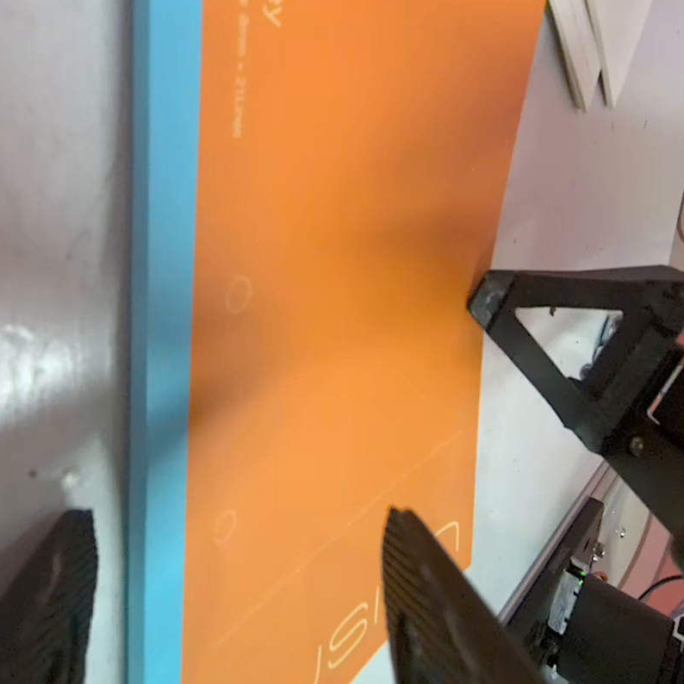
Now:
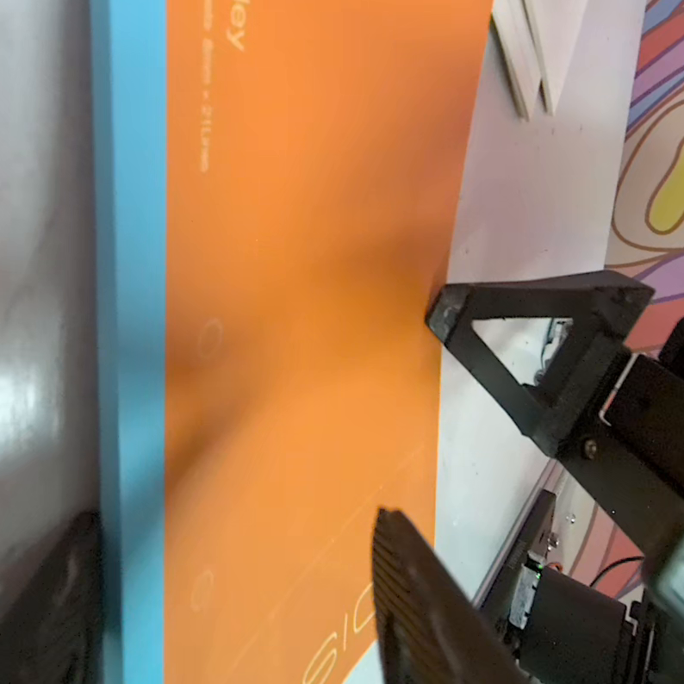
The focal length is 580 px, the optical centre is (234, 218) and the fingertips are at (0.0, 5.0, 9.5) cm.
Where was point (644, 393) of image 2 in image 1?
out of view
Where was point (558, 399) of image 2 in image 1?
[604, 393]
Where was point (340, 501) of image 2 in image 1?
[373, 474]
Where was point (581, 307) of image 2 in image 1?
[632, 301]
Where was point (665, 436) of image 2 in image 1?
out of view
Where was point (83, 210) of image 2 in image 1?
[126, 165]
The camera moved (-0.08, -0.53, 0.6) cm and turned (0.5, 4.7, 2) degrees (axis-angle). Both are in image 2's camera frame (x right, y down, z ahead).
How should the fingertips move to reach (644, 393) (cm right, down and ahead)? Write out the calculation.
In image 1: out of view, so can't triangulate
Depth ≈ 19.8 cm
Right of the camera ≈ 14.0 cm
Down from the camera ≈ 5.6 cm
From the fingertips = (right, down, depth) − fingertips = (14.0, 5.6, 19.8) − (0.0, 5.0, 9.5) = (14.0, 0.6, 10.3) cm
Is that point where the fingertips would close? no
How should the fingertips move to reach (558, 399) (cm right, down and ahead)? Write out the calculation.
In image 1: (604, 393)
Lens distortion: small
Corrected for the turn = (604, 393) rotated by (-0.5, -4.7, -2) degrees = (547, 379)
Shift in y = 379 − 399 = -20 px
Pixels from centre = 379 − 218 = 161 px
Depth = (focal length × move down − pixels from centre × move ahead) ÷ shift = (580 × (-0.53) − 161 × 0.6) ÷ (-20) = (-307.4 − 96.6) ÷ (-20) = -404 ÷ (-20) = 20.2 cm
Right of the camera ≈ 11.3 cm
Down from the camera ≈ 5.9 cm
From the fingertips = (right, down, depth) − fingertips = (11.3, 5.9, 20.2) − (0.0, 5.0, 9.5) = (11.3, 0.9, 10.7) cm
Is that point where the fingertips would close? no
